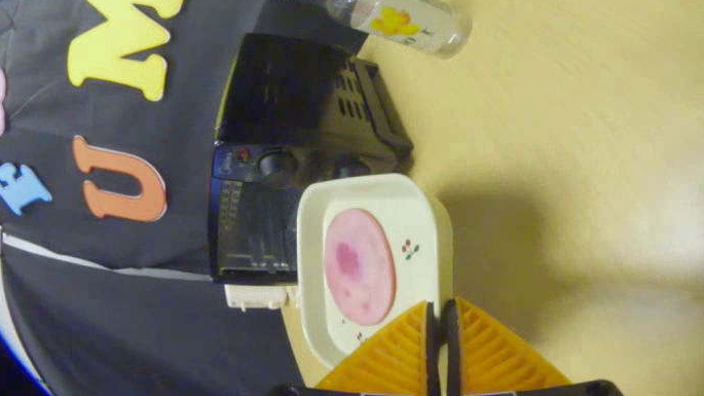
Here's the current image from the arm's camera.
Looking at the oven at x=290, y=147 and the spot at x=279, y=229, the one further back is the spot at x=279, y=229.
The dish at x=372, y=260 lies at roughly twenty centimetres from the camera.
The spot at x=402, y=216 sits eighteen centimetres from the camera.
